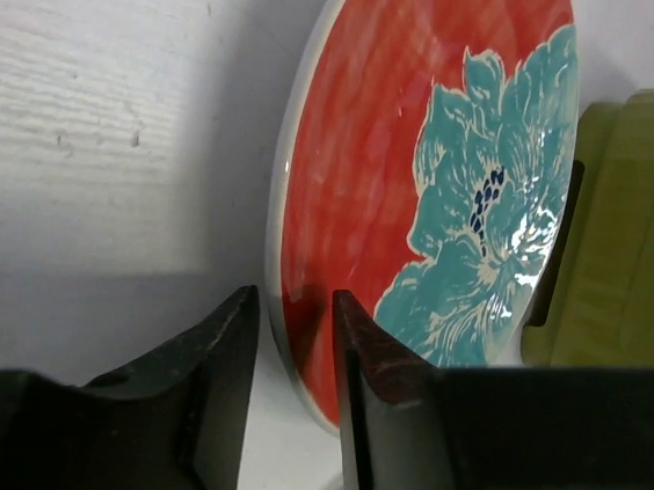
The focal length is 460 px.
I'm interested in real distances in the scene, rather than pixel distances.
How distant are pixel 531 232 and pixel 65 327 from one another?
9.62 inches

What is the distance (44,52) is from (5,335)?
0.213 feet

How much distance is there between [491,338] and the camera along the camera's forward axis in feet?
0.858

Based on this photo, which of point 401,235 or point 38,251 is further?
point 401,235

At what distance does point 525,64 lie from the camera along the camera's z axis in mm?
222

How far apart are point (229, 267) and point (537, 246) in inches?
8.01

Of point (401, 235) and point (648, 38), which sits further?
point (648, 38)

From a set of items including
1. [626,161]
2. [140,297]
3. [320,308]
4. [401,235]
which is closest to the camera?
[140,297]

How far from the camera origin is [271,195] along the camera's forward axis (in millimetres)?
120

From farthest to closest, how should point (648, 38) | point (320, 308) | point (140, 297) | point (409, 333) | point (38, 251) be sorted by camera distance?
point (648, 38) → point (409, 333) → point (320, 308) → point (140, 297) → point (38, 251)

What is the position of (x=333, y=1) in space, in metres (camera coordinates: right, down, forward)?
(0.002, -0.065, 0.121)

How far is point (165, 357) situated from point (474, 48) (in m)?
0.177

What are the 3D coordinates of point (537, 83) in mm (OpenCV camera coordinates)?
(107, -82, 233)

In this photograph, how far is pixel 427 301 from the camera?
21.8 cm

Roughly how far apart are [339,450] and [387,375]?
155 mm

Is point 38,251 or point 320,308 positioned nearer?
point 38,251

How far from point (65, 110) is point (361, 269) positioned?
0.110 m

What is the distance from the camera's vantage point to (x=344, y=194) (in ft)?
0.506

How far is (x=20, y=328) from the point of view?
0.104 meters

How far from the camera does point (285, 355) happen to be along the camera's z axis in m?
0.135

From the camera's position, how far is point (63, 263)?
10.8cm

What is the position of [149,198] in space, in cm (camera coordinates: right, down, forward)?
(-4.8, -1.2, 12.0)

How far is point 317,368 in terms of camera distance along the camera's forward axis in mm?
151
